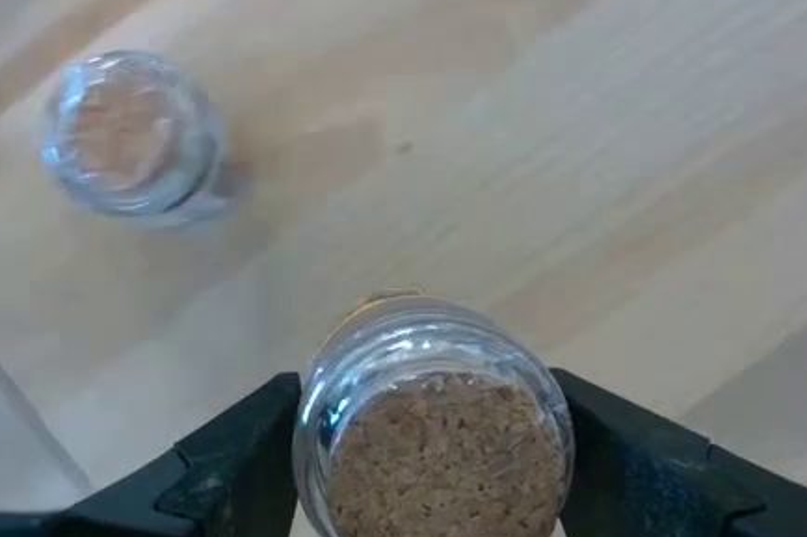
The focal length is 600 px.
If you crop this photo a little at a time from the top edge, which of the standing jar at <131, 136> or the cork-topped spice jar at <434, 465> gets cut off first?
the standing jar
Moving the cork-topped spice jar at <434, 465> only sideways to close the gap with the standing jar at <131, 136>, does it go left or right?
left
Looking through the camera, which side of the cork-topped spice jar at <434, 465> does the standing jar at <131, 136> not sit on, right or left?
right
